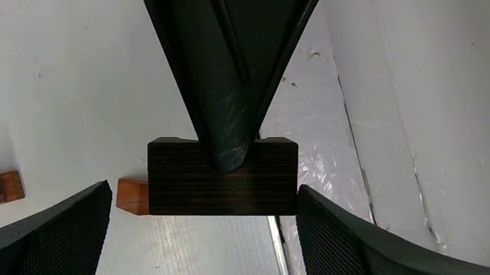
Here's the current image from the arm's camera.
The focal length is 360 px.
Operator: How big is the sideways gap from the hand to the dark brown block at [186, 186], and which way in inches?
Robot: 0.2 to the left
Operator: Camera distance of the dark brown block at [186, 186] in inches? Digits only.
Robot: 5.7
